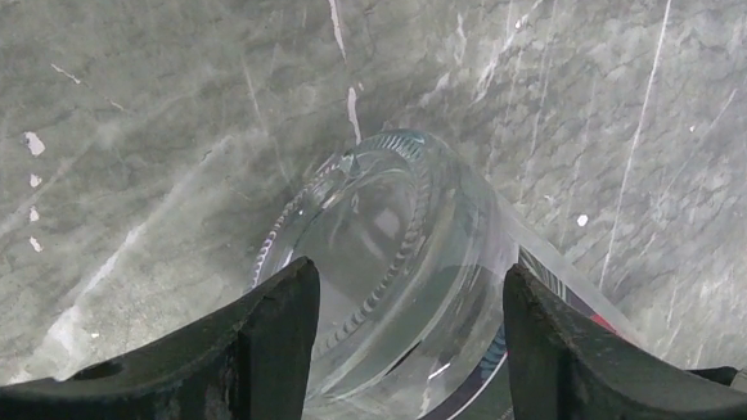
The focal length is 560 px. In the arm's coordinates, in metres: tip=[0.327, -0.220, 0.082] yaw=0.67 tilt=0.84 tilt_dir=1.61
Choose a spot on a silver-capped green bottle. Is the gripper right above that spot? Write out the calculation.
Silver-capped green bottle: pixel (410, 234)
Spot straight below the gripper: (395, 260)
Offset right in the picture ≈ 0.006 m
Offset up in the picture ≈ 0.006 m
Picture right, in the arm's axes = (cos(yaw), sin(yaw)) = (cos(0.67), sin(0.67)) = (0.784, 0.621)
Picture up, in the arm's axes = (-sin(yaw), cos(yaw)) = (-0.621, 0.784)
Move = offset right × picture right + offset up × picture up = 0.006 × (0.784, 0.621) + 0.006 × (-0.621, 0.784) = (0.001, 0.008) m
Target = tip + move = (0.327, -0.220) + (0.001, 0.008) = (0.328, -0.212) m
Distance to move = √(0.001² + 0.008²) = 0.008 m
Lined up (within 0.02 m)? 0.008 < 0.02, so yes
